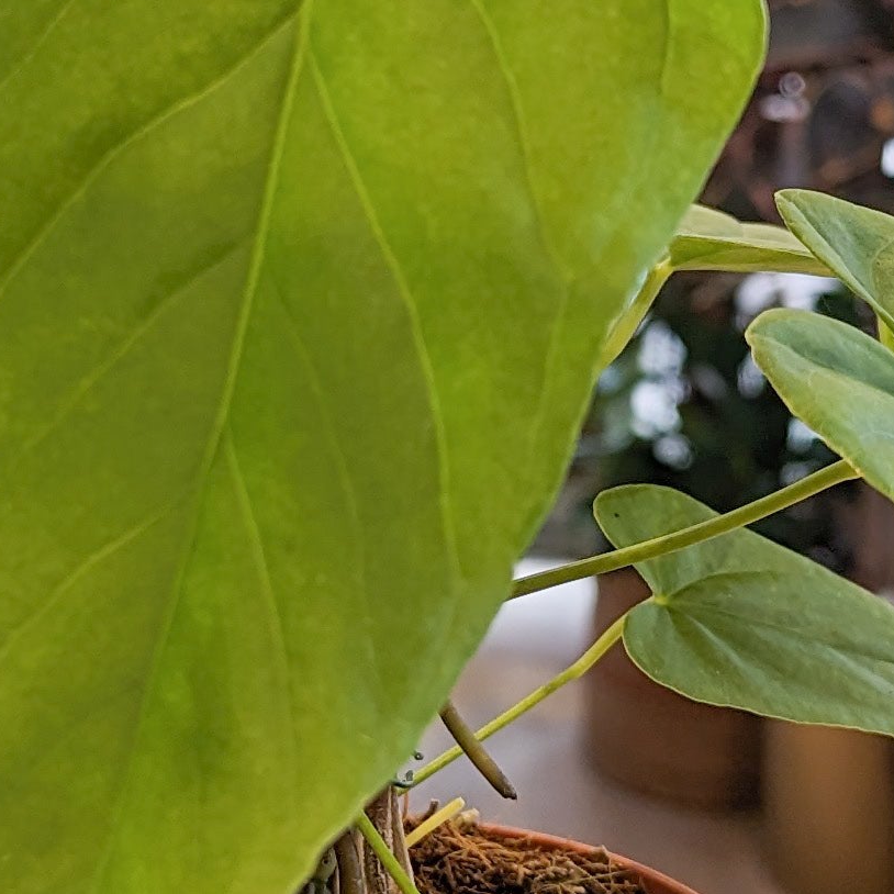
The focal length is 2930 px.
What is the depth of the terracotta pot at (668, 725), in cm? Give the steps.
Endpoints: (635, 571), (635, 795)
True span ≈ 26.2 cm
Span in pixels = 795 - 571 = 224 px
Depth = focal length · true span / span in pixels = 2930 · 26.2 / 224 = 342.7 cm
